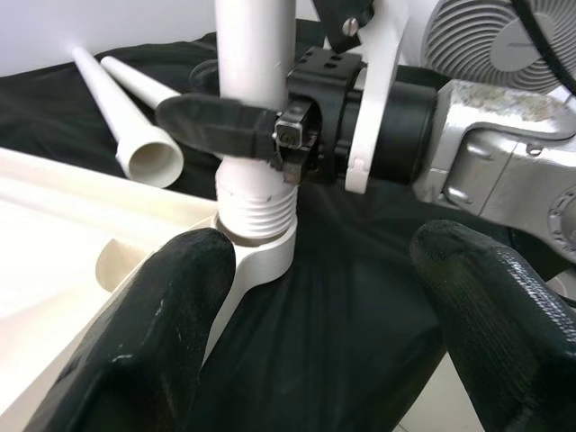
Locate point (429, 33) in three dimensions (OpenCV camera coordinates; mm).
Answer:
(169, -224, 443)

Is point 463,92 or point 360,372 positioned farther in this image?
point 360,372

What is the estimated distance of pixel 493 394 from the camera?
67 millimetres

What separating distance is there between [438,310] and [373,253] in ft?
0.70

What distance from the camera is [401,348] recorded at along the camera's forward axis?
9.26 inches

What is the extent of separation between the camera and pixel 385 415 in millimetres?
206

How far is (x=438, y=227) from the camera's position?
92 millimetres

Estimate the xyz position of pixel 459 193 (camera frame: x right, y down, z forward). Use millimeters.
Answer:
(74, -10, 160)

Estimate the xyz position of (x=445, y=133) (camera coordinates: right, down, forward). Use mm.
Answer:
(62, -33, 146)

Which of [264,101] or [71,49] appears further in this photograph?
[71,49]

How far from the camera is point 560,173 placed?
0.14 m

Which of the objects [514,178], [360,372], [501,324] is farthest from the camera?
[360,372]

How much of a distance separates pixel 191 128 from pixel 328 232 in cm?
17.3

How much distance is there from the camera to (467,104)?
14.5 cm

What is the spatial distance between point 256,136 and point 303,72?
3.5cm

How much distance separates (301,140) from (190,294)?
98mm

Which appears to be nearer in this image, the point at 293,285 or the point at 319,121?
the point at 319,121

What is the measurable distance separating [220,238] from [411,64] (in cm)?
46.4

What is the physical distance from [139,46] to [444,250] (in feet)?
2.15

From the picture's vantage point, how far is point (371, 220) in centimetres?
33.0

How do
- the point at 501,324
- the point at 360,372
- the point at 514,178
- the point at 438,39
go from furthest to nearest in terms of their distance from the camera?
the point at 438,39 > the point at 360,372 > the point at 514,178 > the point at 501,324

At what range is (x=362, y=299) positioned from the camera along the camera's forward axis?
10.38 inches

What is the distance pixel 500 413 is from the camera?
6.6cm
